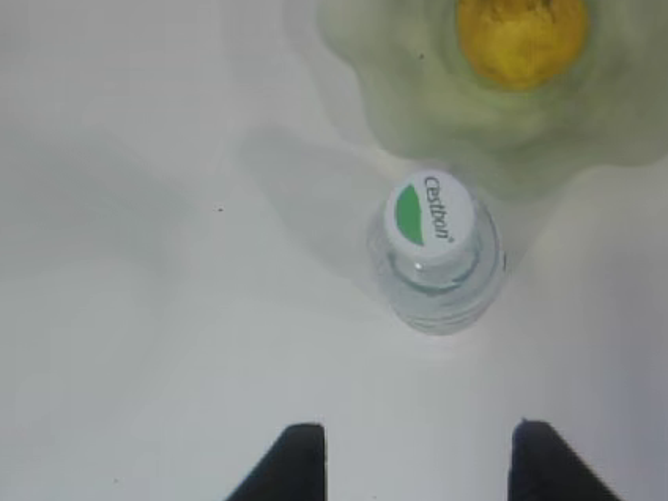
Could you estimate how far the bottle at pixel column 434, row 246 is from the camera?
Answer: 25.9cm
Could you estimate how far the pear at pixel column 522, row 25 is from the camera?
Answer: 39.2cm
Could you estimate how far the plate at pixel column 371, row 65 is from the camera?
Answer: 43.2cm
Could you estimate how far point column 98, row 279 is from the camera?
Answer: 46.3cm
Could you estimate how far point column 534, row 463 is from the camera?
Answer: 9.9cm
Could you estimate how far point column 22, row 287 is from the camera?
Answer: 46.8cm
